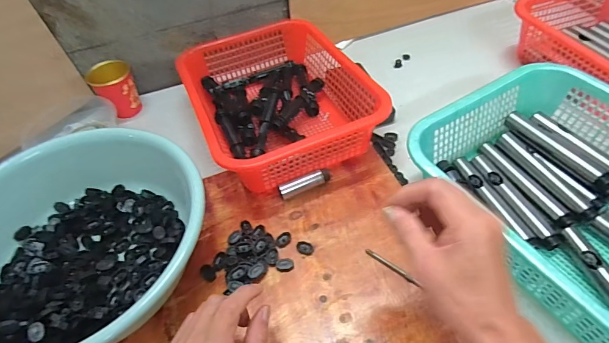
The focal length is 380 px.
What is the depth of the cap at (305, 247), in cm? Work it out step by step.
Endpoints: (296, 248), (314, 248)
Real size ≈ 2.3 cm
Size in the image = 314 - 296 = 18 px
Depth = focal length * real size / size in the image = 380 * 2.3 / 18 = 48.6 cm
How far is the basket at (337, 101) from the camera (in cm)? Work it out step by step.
Endpoints: (211, 157), (383, 88)
Real size ≈ 30.3 cm
Size in the image = sqrt((383 - 211)^2 + (157 - 88)^2) = 185 px
Depth = focal length * real size / size in the image = 380 * 30.3 / 185 = 62.2 cm
